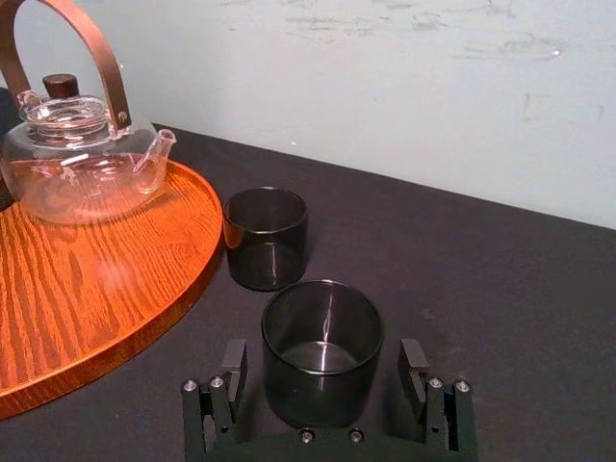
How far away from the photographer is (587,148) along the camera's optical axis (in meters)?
0.375

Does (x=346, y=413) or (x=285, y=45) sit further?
(x=285, y=45)

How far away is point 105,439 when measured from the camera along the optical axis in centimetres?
20.7

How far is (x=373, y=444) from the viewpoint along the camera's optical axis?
0.397 ft

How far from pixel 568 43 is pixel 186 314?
404 mm

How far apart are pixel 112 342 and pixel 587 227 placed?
448 mm

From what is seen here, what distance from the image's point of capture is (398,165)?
0.466m

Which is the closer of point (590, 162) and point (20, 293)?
point (20, 293)

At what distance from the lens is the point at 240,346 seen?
6.68 inches

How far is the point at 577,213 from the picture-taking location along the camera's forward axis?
1.345 feet

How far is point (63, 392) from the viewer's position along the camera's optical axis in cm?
22.5

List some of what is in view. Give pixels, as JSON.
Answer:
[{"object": "glass", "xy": [322, 322]}]

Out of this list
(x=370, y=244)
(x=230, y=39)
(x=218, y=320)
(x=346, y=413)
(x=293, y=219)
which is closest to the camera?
(x=346, y=413)

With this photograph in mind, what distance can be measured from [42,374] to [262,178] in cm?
29.8

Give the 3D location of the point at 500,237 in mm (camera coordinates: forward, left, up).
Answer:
(371, -188, 0)

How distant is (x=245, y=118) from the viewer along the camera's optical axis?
524mm

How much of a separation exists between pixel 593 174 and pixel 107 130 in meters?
0.476

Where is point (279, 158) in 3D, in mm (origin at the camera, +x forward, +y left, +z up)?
(502, 41, 104)
